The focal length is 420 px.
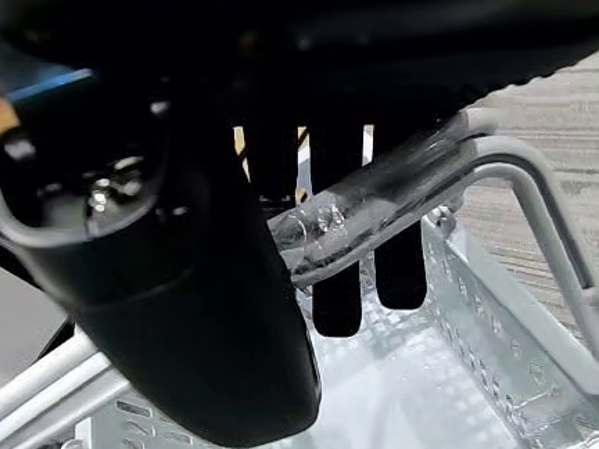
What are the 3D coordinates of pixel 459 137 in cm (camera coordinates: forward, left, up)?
(8.9, -3.4, 1.8)

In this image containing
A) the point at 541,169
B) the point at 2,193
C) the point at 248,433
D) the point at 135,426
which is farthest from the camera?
the point at 135,426

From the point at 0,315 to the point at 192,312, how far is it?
3.853 feet

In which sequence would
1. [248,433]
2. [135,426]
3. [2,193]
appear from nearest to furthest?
[2,193] → [248,433] → [135,426]

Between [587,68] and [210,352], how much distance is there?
1228 millimetres

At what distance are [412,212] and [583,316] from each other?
91mm

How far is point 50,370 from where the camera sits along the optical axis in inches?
3.77

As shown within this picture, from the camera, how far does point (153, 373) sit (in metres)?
0.062

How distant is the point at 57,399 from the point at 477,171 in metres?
0.108

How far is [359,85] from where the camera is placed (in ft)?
0.209

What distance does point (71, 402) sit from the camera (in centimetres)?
9.7

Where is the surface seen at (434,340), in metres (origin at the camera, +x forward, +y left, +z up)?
(0.368, -0.121, -0.104)

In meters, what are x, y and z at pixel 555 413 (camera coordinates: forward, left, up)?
(0.200, -0.126, -0.093)

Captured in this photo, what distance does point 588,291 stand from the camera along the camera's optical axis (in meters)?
0.130

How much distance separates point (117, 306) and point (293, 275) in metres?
0.042

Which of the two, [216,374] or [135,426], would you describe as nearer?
[216,374]

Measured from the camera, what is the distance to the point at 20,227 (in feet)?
0.165

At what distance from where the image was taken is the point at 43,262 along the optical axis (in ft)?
0.167

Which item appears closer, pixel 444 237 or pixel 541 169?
pixel 541 169

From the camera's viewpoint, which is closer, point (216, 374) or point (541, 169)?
point (216, 374)

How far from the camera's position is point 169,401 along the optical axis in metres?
0.067

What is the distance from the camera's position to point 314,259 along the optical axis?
0.090 metres

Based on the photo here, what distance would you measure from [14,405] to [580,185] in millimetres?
964
